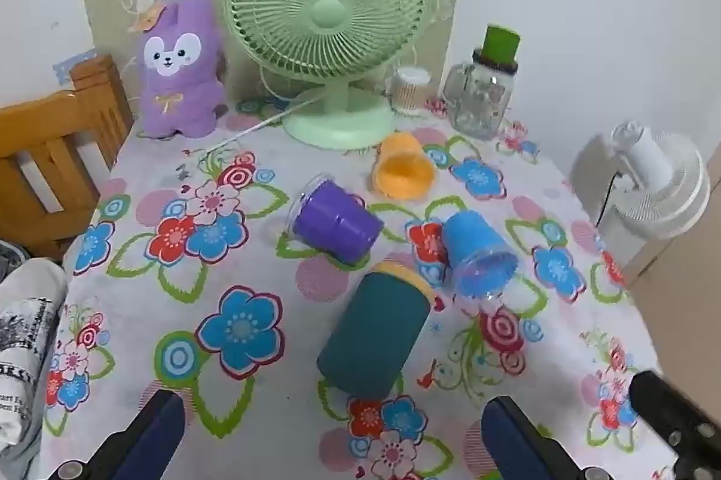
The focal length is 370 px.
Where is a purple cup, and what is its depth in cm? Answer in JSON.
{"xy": [336, 225], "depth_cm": 35.0}
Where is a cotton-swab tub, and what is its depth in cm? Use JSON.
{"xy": [411, 91], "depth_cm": 52.1}
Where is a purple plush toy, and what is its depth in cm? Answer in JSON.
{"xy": [181, 70], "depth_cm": 42.6}
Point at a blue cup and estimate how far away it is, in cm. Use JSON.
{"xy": [480, 252], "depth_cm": 31.3}
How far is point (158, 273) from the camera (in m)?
0.375
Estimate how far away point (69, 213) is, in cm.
67.0
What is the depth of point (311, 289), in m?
0.370
